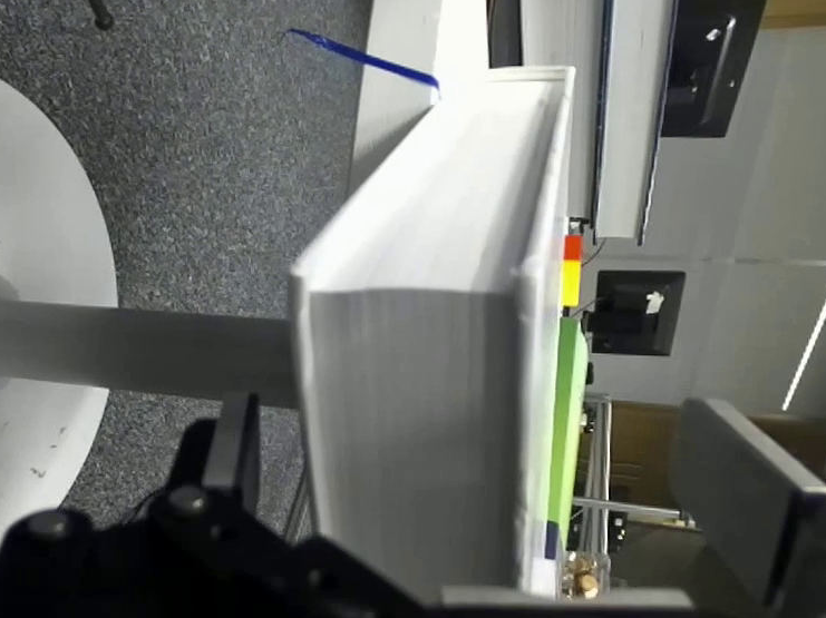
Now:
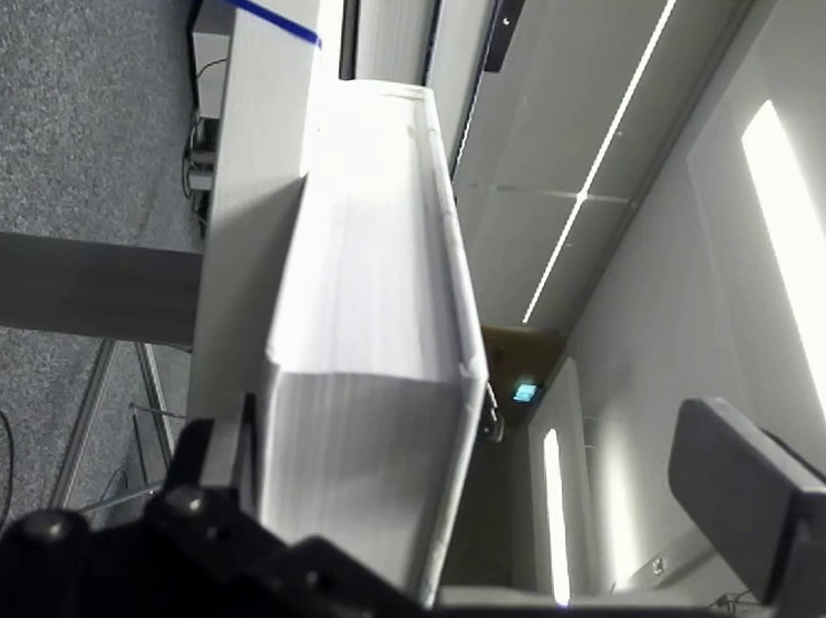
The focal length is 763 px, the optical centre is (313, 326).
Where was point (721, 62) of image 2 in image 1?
out of view
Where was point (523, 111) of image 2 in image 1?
[761, 177]
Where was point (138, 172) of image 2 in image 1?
hidden
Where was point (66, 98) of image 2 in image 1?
[281, 201]
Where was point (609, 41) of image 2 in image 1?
out of view
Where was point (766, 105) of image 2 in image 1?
out of view
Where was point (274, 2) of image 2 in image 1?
[396, 52]
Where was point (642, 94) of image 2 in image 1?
out of view
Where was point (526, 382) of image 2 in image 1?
hidden
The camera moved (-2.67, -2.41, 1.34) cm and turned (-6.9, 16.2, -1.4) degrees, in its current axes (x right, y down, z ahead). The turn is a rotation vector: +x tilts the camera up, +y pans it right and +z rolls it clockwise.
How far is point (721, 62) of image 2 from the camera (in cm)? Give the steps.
Match in image 1: out of view, so can't triangulate
Depth ≈ 434.8 cm
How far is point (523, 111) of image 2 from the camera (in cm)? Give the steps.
Match in image 1: (761, 177)
Lens distortion: small
With the camera's turn undone = (761, 177) rotated by (6.9, -16.2, 1.4) degrees = (518, 109)
Shift in x = 518 - 523 = -5 px, too small to triangulate
Depth ≈ 488.0 cm
